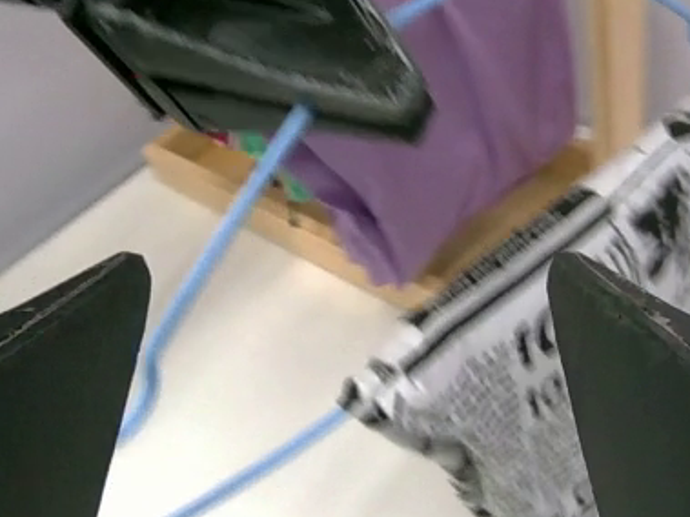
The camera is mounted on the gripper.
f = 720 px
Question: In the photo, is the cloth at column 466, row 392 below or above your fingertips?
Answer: below

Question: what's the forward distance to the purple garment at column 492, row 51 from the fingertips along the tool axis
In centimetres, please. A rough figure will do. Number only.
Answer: 31

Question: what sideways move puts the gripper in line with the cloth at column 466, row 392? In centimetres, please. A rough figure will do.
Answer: right: 4

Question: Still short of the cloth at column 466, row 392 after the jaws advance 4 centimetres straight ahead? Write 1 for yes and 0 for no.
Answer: 0

